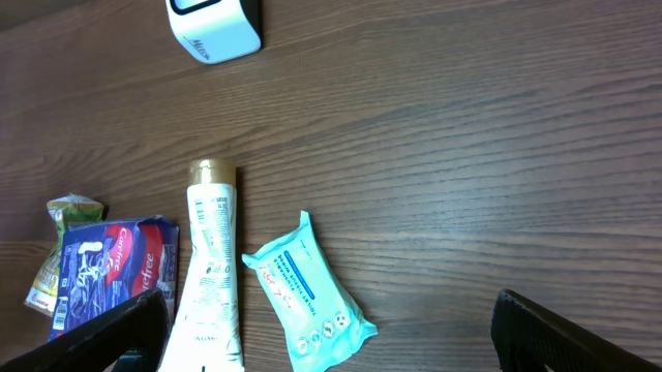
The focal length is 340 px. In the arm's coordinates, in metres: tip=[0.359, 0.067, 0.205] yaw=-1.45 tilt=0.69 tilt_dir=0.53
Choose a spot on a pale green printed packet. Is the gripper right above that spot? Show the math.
Pale green printed packet: at (327, 327)
Spot straight below the gripper: (405, 270)
Gap right in the image ≈ -0.062 m
Gap up in the image ≈ -0.046 m
Image right, in the arm's axes = (cos(yaw), sin(yaw)) = (cos(-1.45), sin(-1.45)) = (0.121, -0.993)
Image up, in the arm's axes = (-sin(yaw), cos(yaw)) = (0.993, 0.121)
Move = gap right × image right + gap up × image up = -0.062 × (0.121, -0.993) + (-0.046) × (0.993, 0.121) = (-0.053, 0.056) m
Target = tip + move = (0.359, 0.067) + (-0.053, 0.056) = (0.306, 0.123) m
Distance to move = √((-0.053)² + 0.056²) = 0.077 m
Lined up (within 0.02 m)? 0.077 ≥ 0.02, so no
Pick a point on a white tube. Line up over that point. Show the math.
White tube: at (203, 349)
Spot straight below the gripper: (405, 270)
Gap right in the image ≈ -0.182 m
Gap up in the image ≈ -0.075 m
Image right, in the arm's axes = (cos(yaw), sin(yaw)) = (cos(-1.45), sin(-1.45)) = (0.121, -0.993)
Image up, in the arm's axes = (-sin(yaw), cos(yaw)) = (0.993, 0.121)
Move = gap right × image right + gap up × image up = -0.182 × (0.121, -0.993) + (-0.075) × (0.993, 0.121) = (-0.096, 0.172) m
Target = tip + move = (0.359, 0.067) + (-0.096, 0.172) = (0.263, 0.239) m
Distance to move = √((-0.096)² + 0.172²) = 0.197 m
Lined up to begin with (within 0.02 m)? 0.197 ≥ 0.02, so no
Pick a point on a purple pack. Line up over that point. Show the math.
Purple pack: at (118, 262)
Spot straight below the gripper: (405, 270)
Gap right in the image ≈ -0.268 m
Gap up in the image ≈ 0.003 m
Image right, in the arm's axes = (cos(yaw), sin(yaw)) = (cos(-1.45), sin(-1.45)) = (0.121, -0.993)
Image up, in the arm's axes = (-sin(yaw), cos(yaw)) = (0.993, 0.121)
Move = gap right × image right + gap up × image up = -0.268 × (0.121, -0.993) + 0.003 × (0.993, 0.121) = (-0.029, 0.266) m
Target = tip + move = (0.359, 0.067) + (-0.029, 0.266) = (0.330, 0.333) m
Distance to move = √((-0.029)² + 0.266²) = 0.268 m
Lined up to begin with (within 0.02 m)? 0.268 ≥ 0.02, so no
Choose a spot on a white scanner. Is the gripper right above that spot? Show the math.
White scanner: at (214, 25)
Spot straight below the gripper: (405, 270)
Gap right in the image ≈ -0.183 m
Gap up in the image ≈ 0.250 m
Image right, in the arm's axes = (cos(yaw), sin(yaw)) = (cos(-1.45), sin(-1.45)) = (0.121, -0.993)
Image up, in the arm's axes = (-sin(yaw), cos(yaw)) = (0.993, 0.121)
Move = gap right × image right + gap up × image up = -0.183 × (0.121, -0.993) + 0.250 × (0.993, 0.121) = (0.226, 0.212) m
Target = tip + move = (0.359, 0.067) + (0.226, 0.212) = (0.585, 0.279) m
Distance to move = √(0.226² + 0.212²) = 0.310 m
Lined up (within 0.02 m)? 0.310 ≥ 0.02, so no
